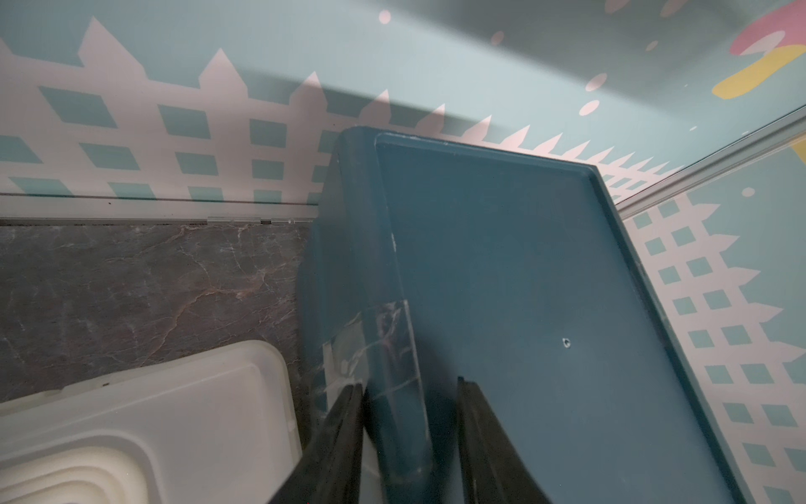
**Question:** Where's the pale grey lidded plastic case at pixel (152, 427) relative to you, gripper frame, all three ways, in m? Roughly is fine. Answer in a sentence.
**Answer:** The pale grey lidded plastic case at pixel (152, 427) is 0.12 m left, 0.04 m down and 0.02 m forward.

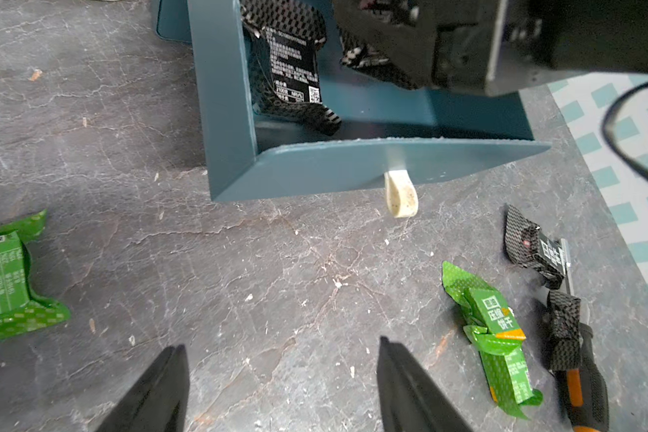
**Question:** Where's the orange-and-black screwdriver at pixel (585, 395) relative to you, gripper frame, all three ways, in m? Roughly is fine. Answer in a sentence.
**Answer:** The orange-and-black screwdriver at pixel (585, 395) is 0.27 m right, 0.20 m down and 0.12 m forward.

